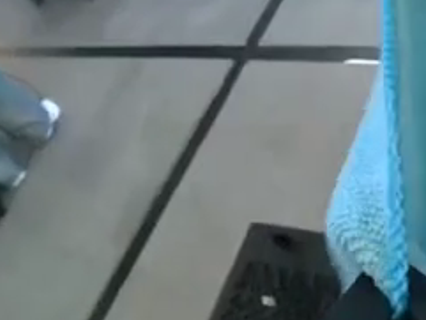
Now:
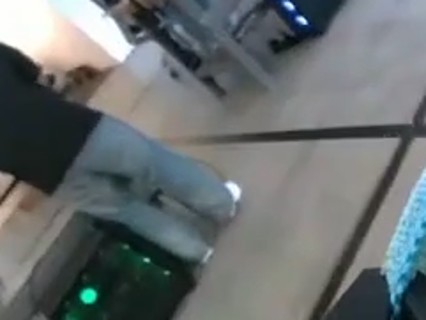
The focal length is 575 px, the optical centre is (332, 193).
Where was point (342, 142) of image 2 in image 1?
[173, 61]
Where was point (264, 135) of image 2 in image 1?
[88, 50]
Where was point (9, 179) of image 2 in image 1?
out of view
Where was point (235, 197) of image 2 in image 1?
[53, 116]
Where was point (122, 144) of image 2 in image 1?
out of view
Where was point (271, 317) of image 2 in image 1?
[89, 244]
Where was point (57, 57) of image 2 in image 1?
out of view
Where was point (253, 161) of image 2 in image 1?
[73, 78]
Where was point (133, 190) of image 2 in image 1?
out of view
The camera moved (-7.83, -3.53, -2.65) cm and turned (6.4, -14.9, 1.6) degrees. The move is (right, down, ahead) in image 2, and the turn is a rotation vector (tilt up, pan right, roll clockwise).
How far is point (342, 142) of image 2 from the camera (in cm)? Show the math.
Match in image 1: (173, 61)
Lens distortion: small
With the camera's turn undone = (173, 61) rotated by (-6.4, 14.9, -1.6) degrees = (325, 133)
Parallax in x = 325 - 342 = -17 px
Pixels from centre = 325 - 332 = -7 px
Depth = (focal length * move right - pixels from centre * move ahead) / parallax = (575 * (-7.83) - (-7) * (-2.65)) / (-17) = (-4502.25 - 18.55) / (-17) = -4520.8 / (-17) = 265.9 cm
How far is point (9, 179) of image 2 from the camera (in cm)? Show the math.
Match in image 1: out of view, so can't triangulate
Depth by eye ≈ 248.2 cm
